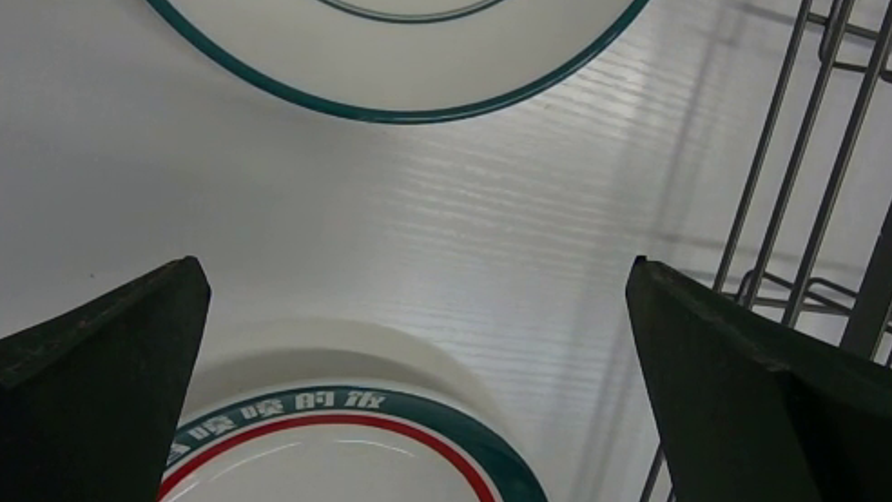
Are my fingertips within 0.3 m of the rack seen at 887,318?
yes

